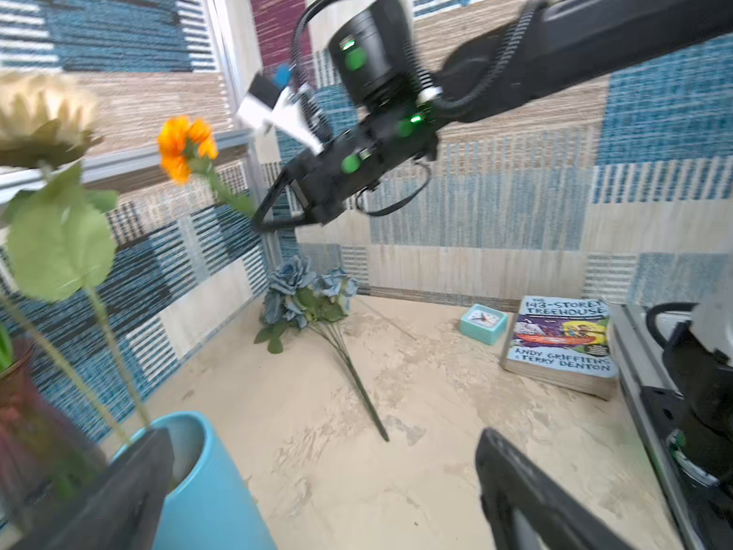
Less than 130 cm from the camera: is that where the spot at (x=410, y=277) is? Yes
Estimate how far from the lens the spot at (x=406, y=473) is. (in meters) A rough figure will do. It's about 0.40 m away.
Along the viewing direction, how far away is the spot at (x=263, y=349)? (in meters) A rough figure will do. 0.63 m.
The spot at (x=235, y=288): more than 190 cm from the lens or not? No
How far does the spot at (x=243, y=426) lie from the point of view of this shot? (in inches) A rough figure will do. It's about 18 in away.
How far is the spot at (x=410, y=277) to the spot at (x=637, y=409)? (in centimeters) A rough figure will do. approx 43 cm
